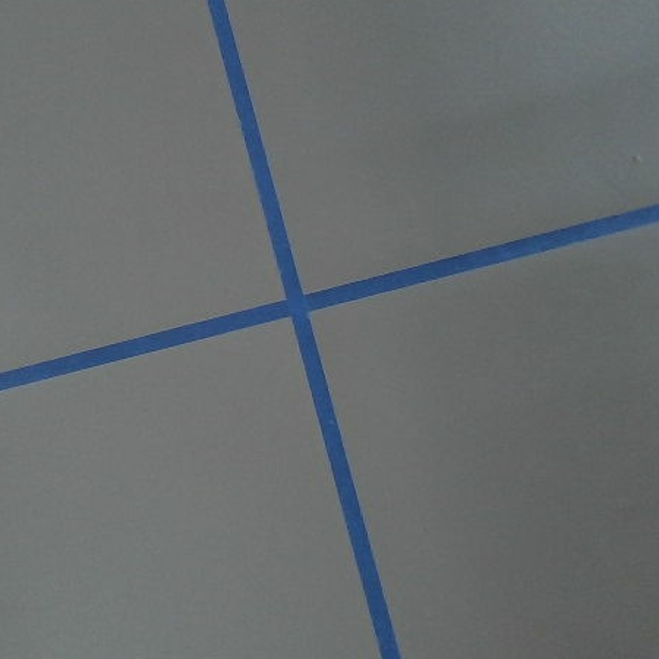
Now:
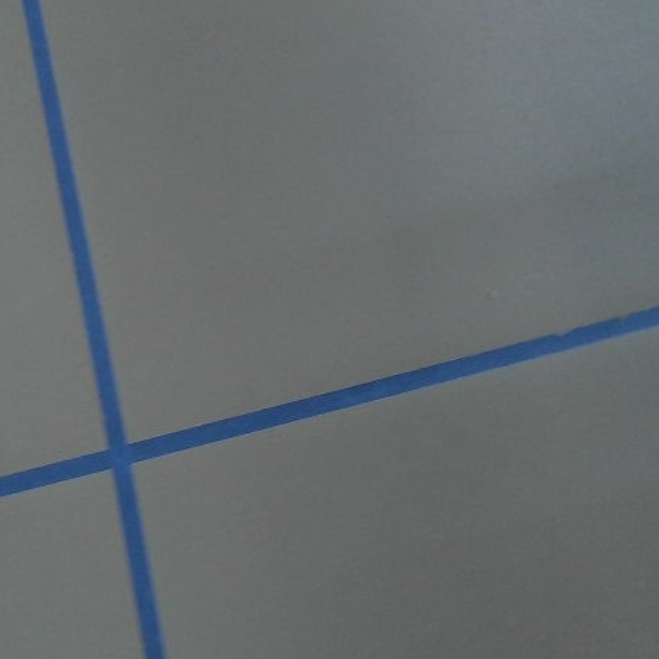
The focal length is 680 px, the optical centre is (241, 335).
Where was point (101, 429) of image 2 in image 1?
[279, 282]
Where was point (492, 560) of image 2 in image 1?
[631, 394]
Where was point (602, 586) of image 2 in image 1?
out of view
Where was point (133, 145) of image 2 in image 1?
[300, 18]
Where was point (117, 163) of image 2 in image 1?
[285, 36]
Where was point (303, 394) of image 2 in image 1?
[462, 250]
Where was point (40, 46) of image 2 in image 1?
out of view
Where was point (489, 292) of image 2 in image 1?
[637, 155]
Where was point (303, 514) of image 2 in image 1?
[462, 356]
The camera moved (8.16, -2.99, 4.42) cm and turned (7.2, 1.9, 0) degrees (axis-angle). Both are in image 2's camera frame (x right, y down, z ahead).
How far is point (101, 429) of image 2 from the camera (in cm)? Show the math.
Same point in image 1: (279, 282)
Lens distortion: small
Corrected for the turn = (279, 282) rotated by (-7.2, -1.9, 0) degrees = (256, 368)
Parallax in x = 256 - 101 = 155 px
Pixels from centre = 256 - 241 = 15 px
Depth = (focal length * move right - pixels from centre * move ahead) / parallax = (680 * 8.16 - 15 * 4.42) / 155 = (5548.8 - 66.3) / 155 = 5482.5 / 155 = 35.4 cm
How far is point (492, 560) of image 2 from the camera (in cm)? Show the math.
Same point in image 1: (631, 394)
Lens distortion: small
Corrected for the turn = (631, 394) rotated by (-7.2, -1.9, 0) degrees = (609, 480)
Parallax in x = 609 - 492 = 117 px
Pixels from centre = 609 - 241 = 368 px
Depth = (focal length * move right - pixels from centre * move ahead) / parallax = (680 * 8.16 - 368 * 4.42) / 117 = (5548.8 - 1626.56) / 117 = 3922.24 / 117 = 33.5 cm
